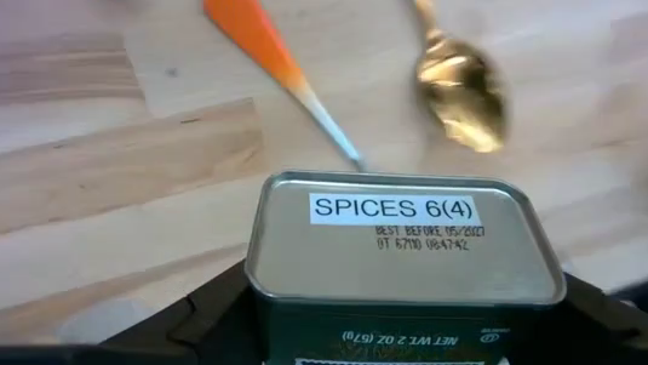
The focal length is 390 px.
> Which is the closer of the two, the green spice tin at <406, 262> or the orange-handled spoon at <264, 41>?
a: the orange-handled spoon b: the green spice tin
b: the green spice tin
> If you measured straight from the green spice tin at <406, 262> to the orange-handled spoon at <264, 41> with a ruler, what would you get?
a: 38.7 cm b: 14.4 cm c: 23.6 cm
b: 14.4 cm
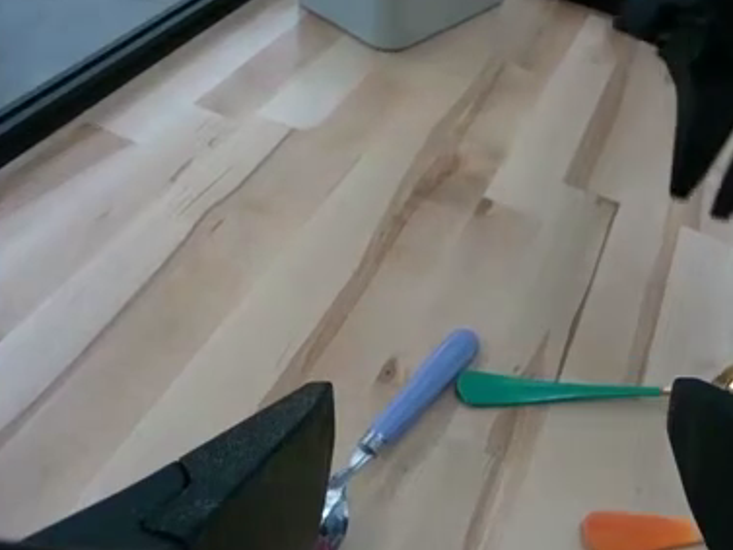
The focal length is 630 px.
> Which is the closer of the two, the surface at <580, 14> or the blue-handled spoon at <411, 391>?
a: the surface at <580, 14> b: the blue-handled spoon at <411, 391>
b: the blue-handled spoon at <411, 391>
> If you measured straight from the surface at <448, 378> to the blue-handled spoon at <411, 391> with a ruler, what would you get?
2.2 cm.
